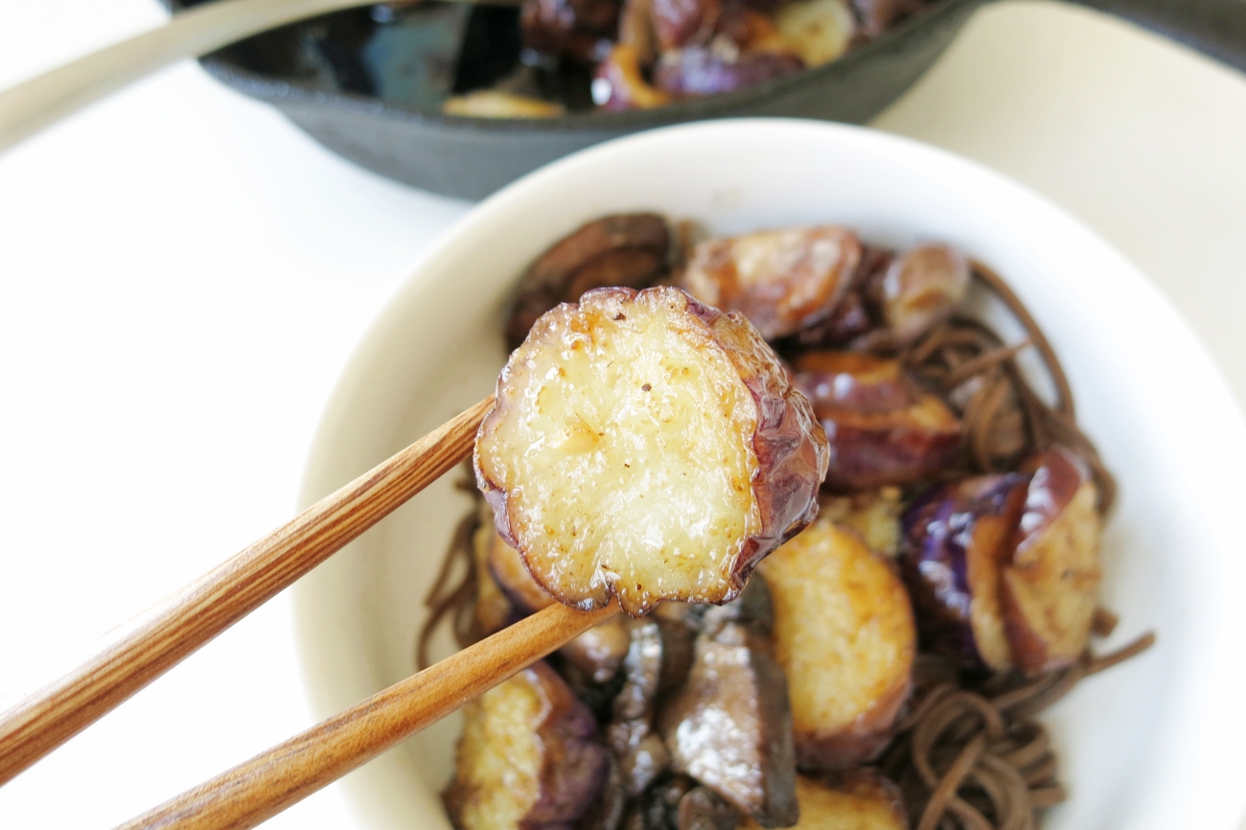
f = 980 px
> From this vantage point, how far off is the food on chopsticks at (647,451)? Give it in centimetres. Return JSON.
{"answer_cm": 11.8}
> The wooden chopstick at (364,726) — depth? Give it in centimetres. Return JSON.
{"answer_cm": 12.6}
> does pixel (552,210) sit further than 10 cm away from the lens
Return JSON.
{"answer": true}
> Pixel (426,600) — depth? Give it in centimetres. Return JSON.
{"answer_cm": 18.9}
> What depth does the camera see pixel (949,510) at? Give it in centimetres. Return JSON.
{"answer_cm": 17.8}
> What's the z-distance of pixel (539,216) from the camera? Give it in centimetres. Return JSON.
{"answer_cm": 18.6}
